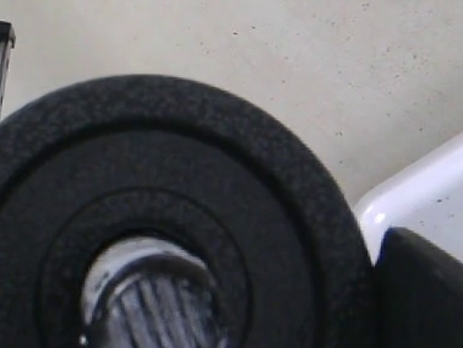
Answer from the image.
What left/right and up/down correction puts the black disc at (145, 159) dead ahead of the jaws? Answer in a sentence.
Move 0.0 cm to the left and 2.6 cm up to align with the black disc.

